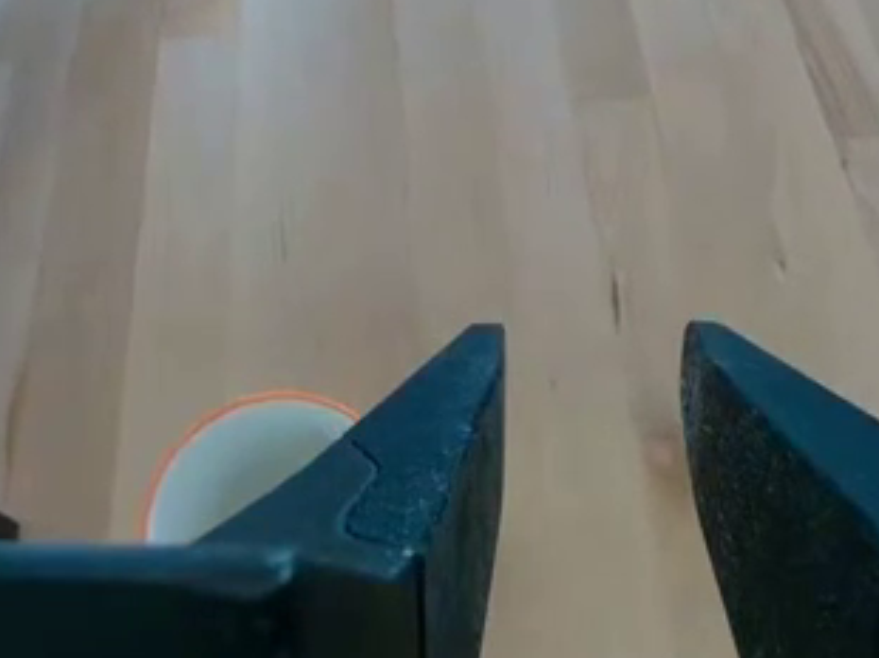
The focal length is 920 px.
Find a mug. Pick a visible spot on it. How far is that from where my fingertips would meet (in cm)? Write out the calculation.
Where the fingertips would meet: pixel (589, 357), depth ≈ 11.0 cm
Mug: pixel (265, 432), depth ≈ 32.6 cm
Ahead = object depth − fingertip depth = 32.6 − 11.0 = 21.6 cm
Right of the fingertips ≈ -9.5 cm
Down from the fingertips ≈ 6.5 cm
Straight-line distance = √(ahead² + right² + down²) = √(21.6² + (-9.5)² + 6.5²) = 24.5 cm
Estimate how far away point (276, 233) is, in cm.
47.7
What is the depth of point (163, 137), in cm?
50.8
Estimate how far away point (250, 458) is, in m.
0.325
